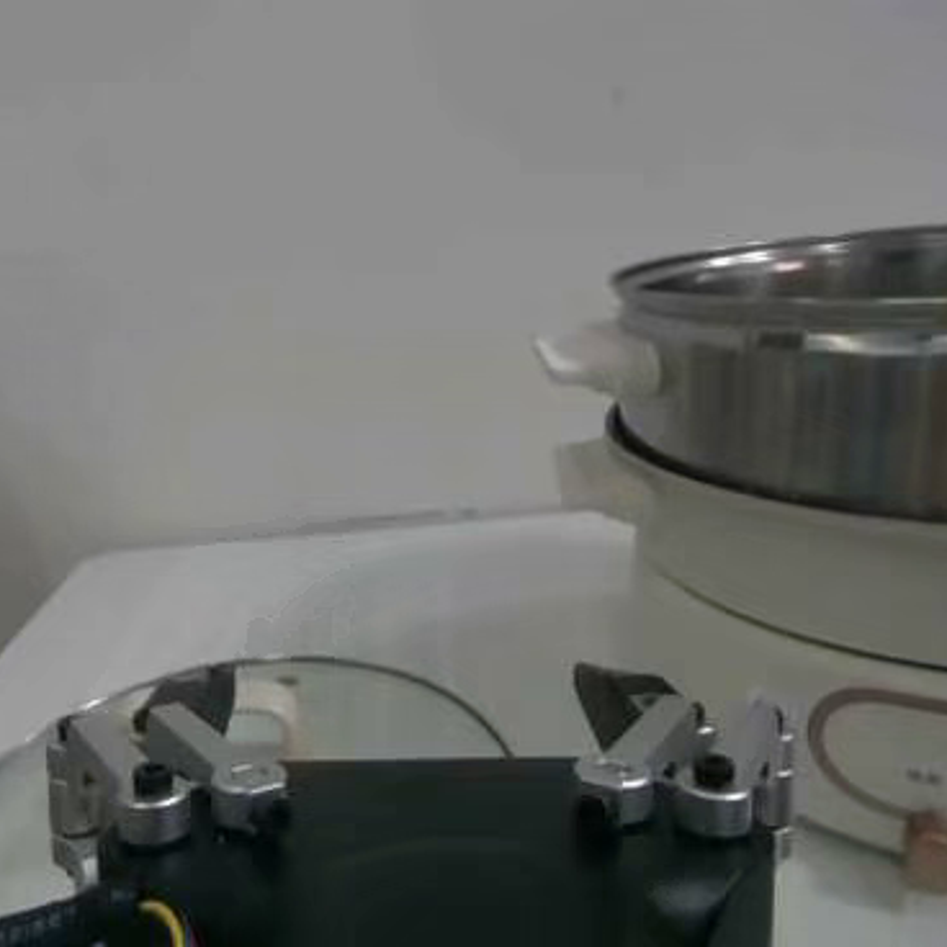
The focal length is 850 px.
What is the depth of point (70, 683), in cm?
53.9
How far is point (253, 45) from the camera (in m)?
0.624
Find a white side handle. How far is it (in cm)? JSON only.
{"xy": [598, 356], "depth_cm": 36.1}
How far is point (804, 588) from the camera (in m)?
0.313
